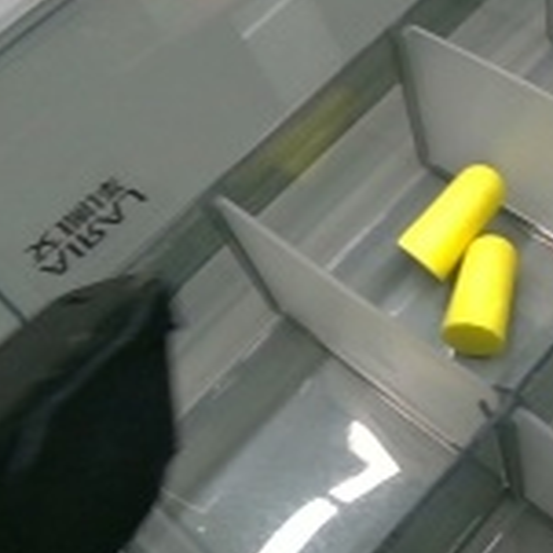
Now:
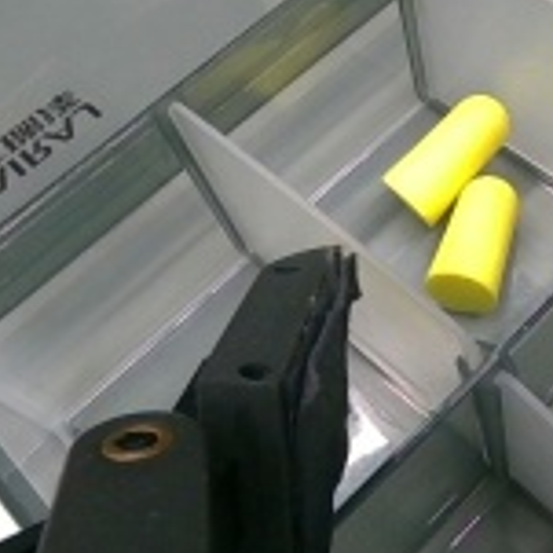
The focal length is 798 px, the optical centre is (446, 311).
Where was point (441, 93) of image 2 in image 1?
[442, 160]
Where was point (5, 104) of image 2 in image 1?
[57, 191]
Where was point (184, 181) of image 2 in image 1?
[225, 254]
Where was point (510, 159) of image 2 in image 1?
[508, 216]
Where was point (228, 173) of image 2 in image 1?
[272, 252]
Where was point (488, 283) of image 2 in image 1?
[496, 329]
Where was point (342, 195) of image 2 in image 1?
[361, 255]
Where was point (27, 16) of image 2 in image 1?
[63, 106]
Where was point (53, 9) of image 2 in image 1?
[86, 98]
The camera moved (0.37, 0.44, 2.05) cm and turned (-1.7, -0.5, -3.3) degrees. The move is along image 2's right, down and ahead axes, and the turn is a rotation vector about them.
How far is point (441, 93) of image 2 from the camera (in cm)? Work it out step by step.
Match in image 1: (442, 160)
Lens distortion: small
Corrected for the turn = (442, 160) rotated by (1.7, 0.5, 3.3) degrees = (458, 136)
Parallax in y = 136 - 93 = 43 px
Pixels from centre = 136 - 311 = -175 px
Depth = (focal length * move down - pixels from centre * move ahead) / parallax = (798 * 0.44 - (-175) * 2.05) / 43 = (351.12 - (-358.75)) / 43 = 709.87 / 43 = 16.5 cm
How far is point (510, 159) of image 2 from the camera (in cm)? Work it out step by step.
Match in image 1: (508, 216)
Lens distortion: small
Corrected for the turn = (508, 216) rotated by (1.7, 0.5, 3.3) degrees = (521, 196)
Parallax in y = 196 - 159 = 37 px
Pixels from centre = 196 - 311 = -115 px
Depth = (focal length * move down - pixels from centre * move ahead) / parallax = (798 * 0.44 - (-115) * 2.05) / 37 = (351.12 - (-235.75)) / 37 = 586.87 / 37 = 15.9 cm
